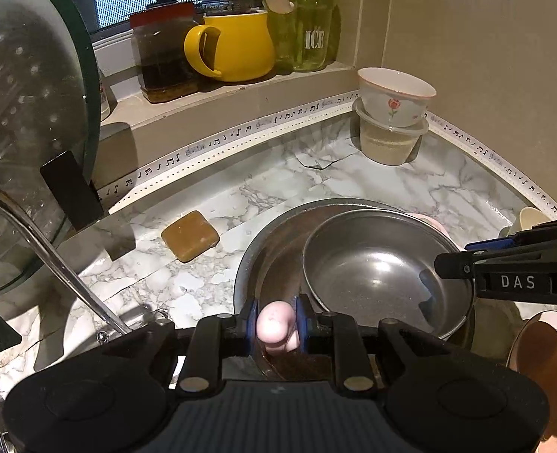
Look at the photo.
The image puts point [118, 51] at a depth of 23.5 centimetres.
The actual distance between point [59, 334] and point [118, 51] is close to 31.7 centimetres.
Point [211, 215] lies at roughly 31.9 centimetres from the camera.
The camera sees point [59, 334] at a depth of 20.7 centimetres.
The estimated depth of point [286, 136] from the camera is 35.8 centimetres.
The nearer to the camera, of point [50, 199] and point [114, 88], is point [50, 199].
